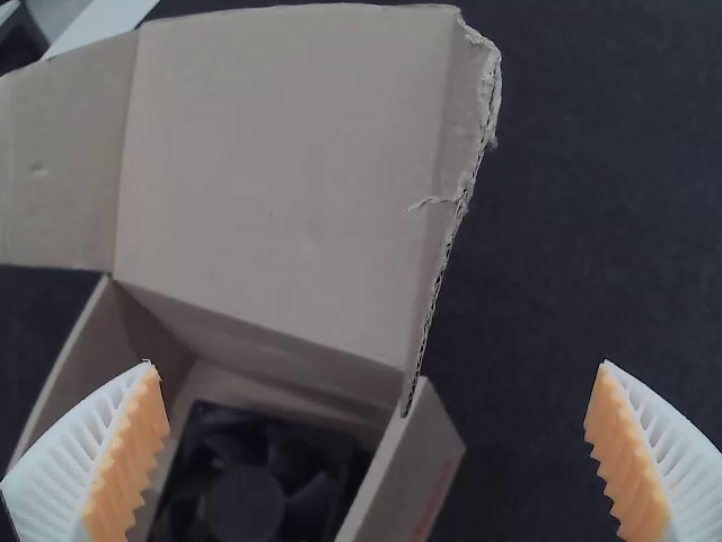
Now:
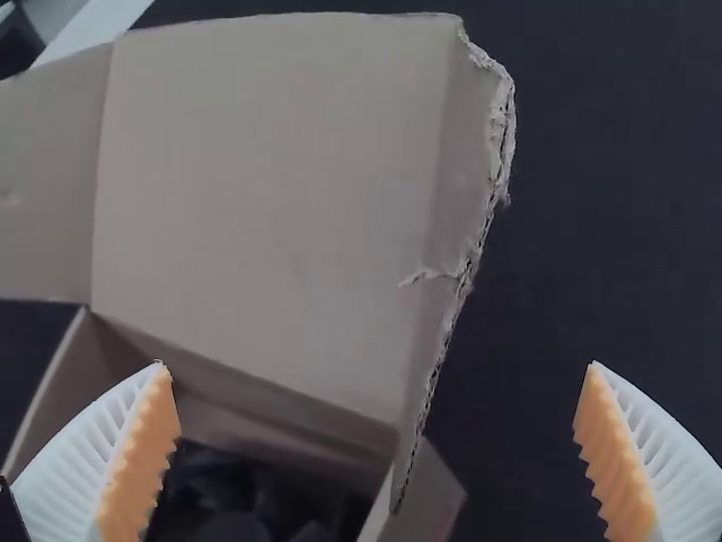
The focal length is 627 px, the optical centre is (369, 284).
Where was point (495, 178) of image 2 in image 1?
[485, 125]
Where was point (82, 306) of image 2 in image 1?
[105, 274]
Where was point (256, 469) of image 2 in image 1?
[268, 426]
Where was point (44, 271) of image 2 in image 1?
[71, 240]
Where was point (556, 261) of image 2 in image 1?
[548, 235]
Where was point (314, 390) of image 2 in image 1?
[326, 340]
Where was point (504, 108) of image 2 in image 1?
[493, 73]
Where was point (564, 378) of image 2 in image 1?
[556, 341]
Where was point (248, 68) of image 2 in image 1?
[268, 51]
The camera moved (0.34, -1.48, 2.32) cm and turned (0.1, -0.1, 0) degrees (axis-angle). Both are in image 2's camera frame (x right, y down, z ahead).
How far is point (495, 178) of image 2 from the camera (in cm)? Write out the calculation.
Same point in image 1: (485, 125)
Lens distortion: too large to triangulate
Depth ≈ 9.1 cm
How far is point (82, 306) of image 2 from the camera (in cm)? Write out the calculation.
Same point in image 1: (105, 274)
Lens distortion: too large to triangulate
Depth ≈ 26.3 cm
